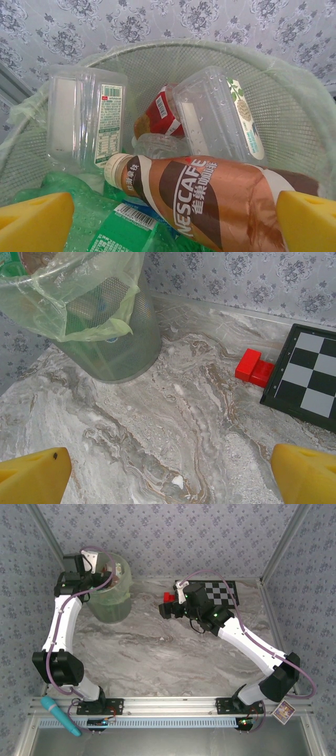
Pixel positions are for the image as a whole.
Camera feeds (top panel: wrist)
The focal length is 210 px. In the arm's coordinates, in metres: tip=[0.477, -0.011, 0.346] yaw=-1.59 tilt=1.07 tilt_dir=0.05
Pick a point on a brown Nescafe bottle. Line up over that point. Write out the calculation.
Brown Nescafe bottle: pixel (210, 202)
Going straight down, the gripper lands at: (182, 220)
Offset right in the image ≈ 0.018 m
Offset up in the image ≈ 0.006 m
Image right, in the arm's axes = (cos(yaw), sin(yaw)) = (cos(-1.59), sin(-1.59)) = (-0.019, -1.000)
Image up, in the arm's axes = (-sin(yaw), cos(yaw)) = (1.000, -0.019)
Move = offset right × image right + offset up × image up = 0.018 × (-0.019, -1.000) + 0.006 × (1.000, -0.019) = (0.006, -0.018) m
New position = tip + move = (0.477, -0.011) + (0.006, -0.018) = (0.483, -0.029) m
Distance to move = √(0.006² + (-0.018)²) = 0.019 m
Lined up already (within 0.02 m)? 0.019 < 0.02, so yes
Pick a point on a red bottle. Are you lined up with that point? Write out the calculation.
Red bottle: pixel (160, 113)
Going straight down, the gripper lands at: (182, 220)
Offset right in the image ≈ -0.025 m
Offset up in the image ≈ 0.122 m
Image right, in the arm's axes = (cos(yaw), sin(yaw)) = (cos(-1.59), sin(-1.59)) = (-0.019, -1.000)
Image up, in the arm's axes = (-sin(yaw), cos(yaw)) = (1.000, -0.019)
Move = offset right × image right + offset up × image up = -0.025 × (-0.019, -1.000) + 0.122 × (1.000, -0.019) = (0.122, 0.023) m
New position = tip + move = (0.477, -0.011) + (0.122, 0.023) = (0.599, 0.012) m
Distance to move = √(0.122² + 0.023²) = 0.124 m
Lined up (within 0.02 m)? 0.124 ≥ 0.02, so no
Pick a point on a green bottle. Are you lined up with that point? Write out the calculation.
Green bottle: pixel (120, 231)
Going straight down, the gripper lands at: (182, 220)
Offset right in the image ≈ -0.041 m
Offset up in the image ≈ -0.004 m
Image right, in the arm's axes = (cos(yaw), sin(yaw)) = (cos(-1.59), sin(-1.59)) = (-0.019, -1.000)
Image up, in the arm's axes = (-sin(yaw), cos(yaw)) = (1.000, -0.019)
Move = offset right × image right + offset up × image up = -0.041 × (-0.019, -1.000) + (-0.004) × (1.000, -0.019) = (-0.003, 0.041) m
New position = tip + move = (0.477, -0.011) + (-0.003, 0.041) = (0.474, 0.030) m
Distance to move = √((-0.003)² + 0.041²) = 0.041 m
Lined up (within 0.02 m)? 0.041 ≥ 0.02, so no
